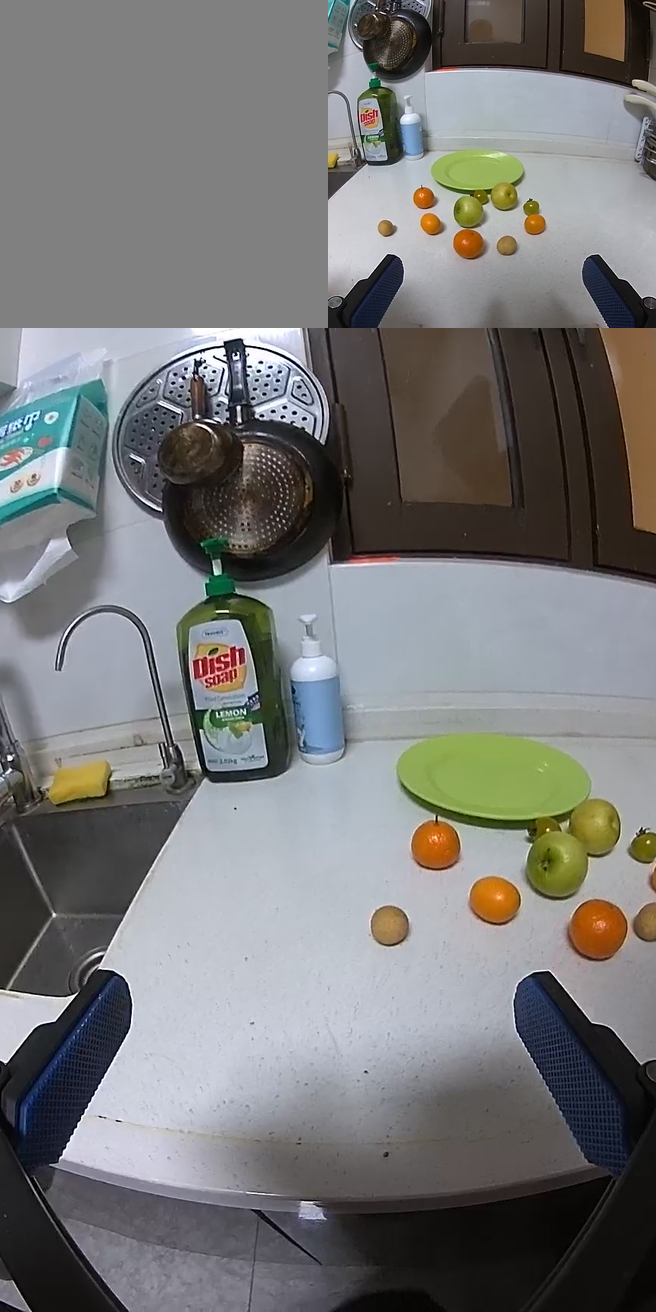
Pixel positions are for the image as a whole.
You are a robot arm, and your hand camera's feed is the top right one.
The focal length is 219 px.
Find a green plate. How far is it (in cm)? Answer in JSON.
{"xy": [451, 167], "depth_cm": 54.6}
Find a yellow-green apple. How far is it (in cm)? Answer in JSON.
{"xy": [504, 196], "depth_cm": 38.4}
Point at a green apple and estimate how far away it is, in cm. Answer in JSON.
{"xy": [468, 211], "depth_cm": 34.0}
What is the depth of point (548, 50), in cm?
57.3
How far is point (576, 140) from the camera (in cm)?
65.0
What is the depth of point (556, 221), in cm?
38.1
